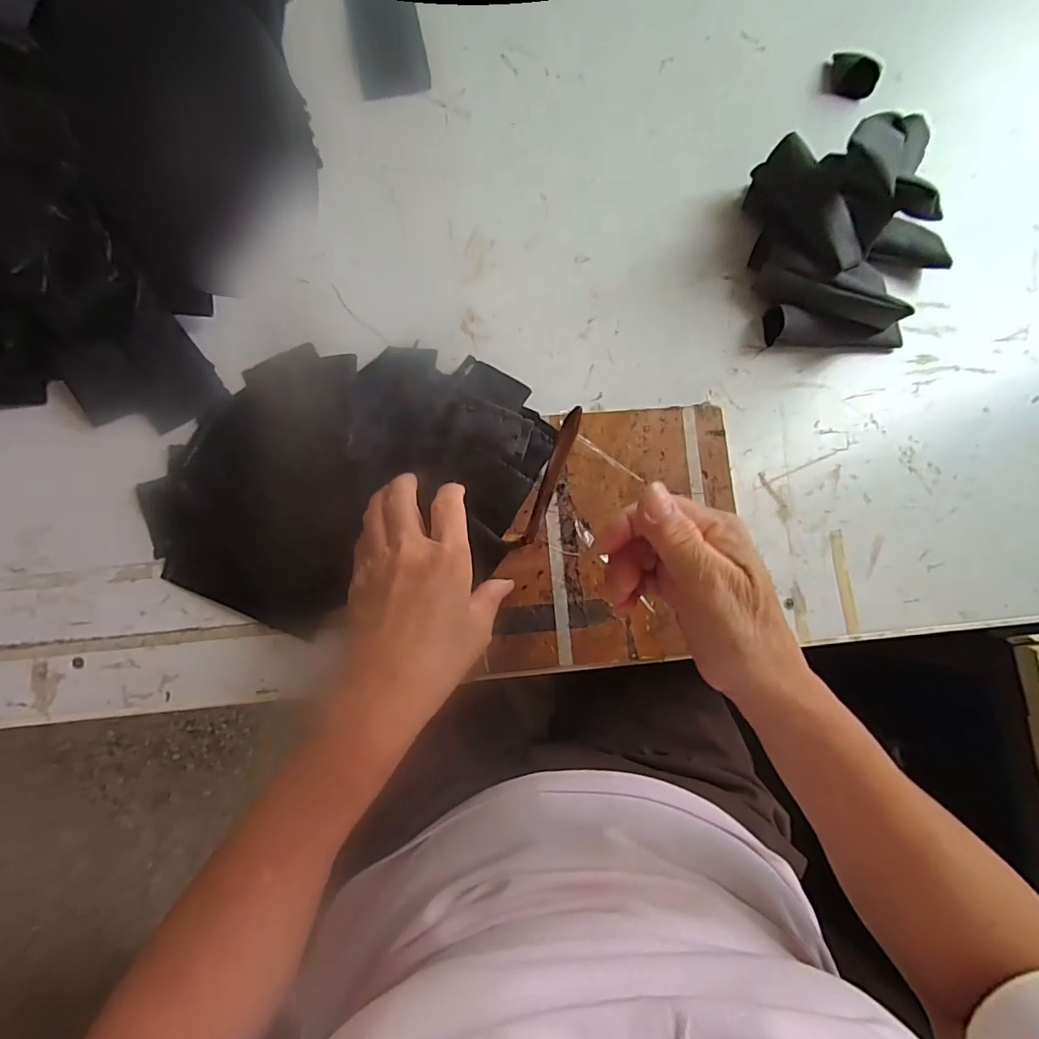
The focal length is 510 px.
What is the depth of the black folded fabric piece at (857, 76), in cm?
42.9
